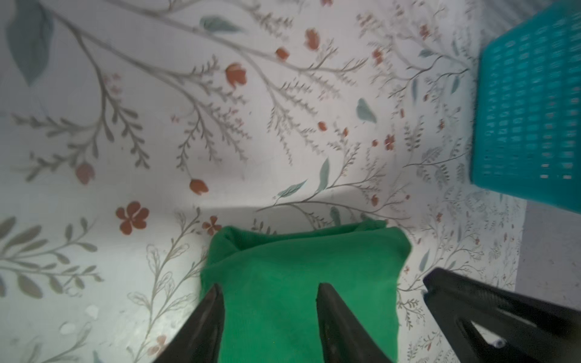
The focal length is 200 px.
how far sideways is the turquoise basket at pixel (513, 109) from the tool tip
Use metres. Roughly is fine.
0.31 m to the right.
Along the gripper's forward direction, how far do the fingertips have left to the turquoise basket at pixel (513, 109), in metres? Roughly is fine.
0.20 m.
